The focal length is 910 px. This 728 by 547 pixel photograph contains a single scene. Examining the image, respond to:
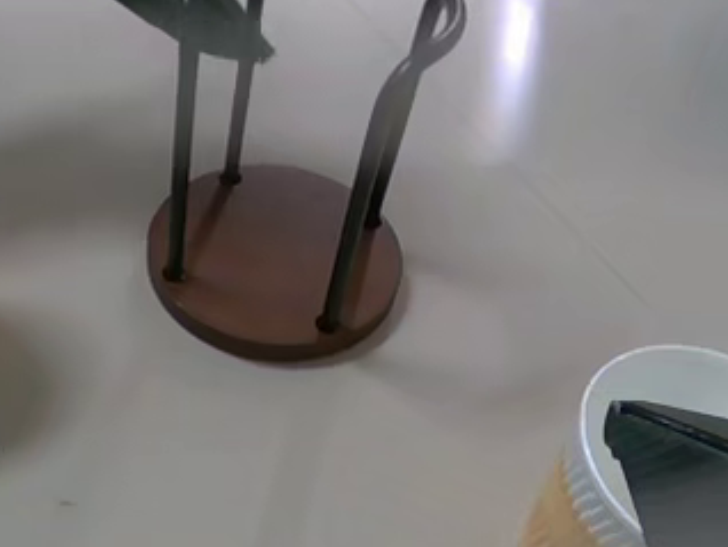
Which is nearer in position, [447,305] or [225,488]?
[225,488]

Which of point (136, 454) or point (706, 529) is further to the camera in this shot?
point (136, 454)

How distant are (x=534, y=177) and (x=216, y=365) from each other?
0.644 feet

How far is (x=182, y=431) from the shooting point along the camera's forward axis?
0.311 m

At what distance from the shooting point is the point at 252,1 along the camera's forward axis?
13.01 inches

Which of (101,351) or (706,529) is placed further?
(101,351)

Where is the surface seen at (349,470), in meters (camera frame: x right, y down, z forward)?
(-0.005, 0.069, 0.317)

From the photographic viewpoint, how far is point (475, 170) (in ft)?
1.468

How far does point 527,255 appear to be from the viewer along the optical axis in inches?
16.29

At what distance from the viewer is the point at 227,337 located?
13.29 inches

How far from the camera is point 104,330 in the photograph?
33.4cm

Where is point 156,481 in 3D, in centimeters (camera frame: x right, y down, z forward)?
(-6.9, 7.0, 29.5)

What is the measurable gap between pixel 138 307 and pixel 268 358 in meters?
0.055

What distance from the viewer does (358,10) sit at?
1.734 ft

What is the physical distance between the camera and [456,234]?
41.3 cm

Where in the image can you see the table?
[511,28]

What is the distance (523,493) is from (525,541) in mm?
33

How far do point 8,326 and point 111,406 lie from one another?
54 millimetres
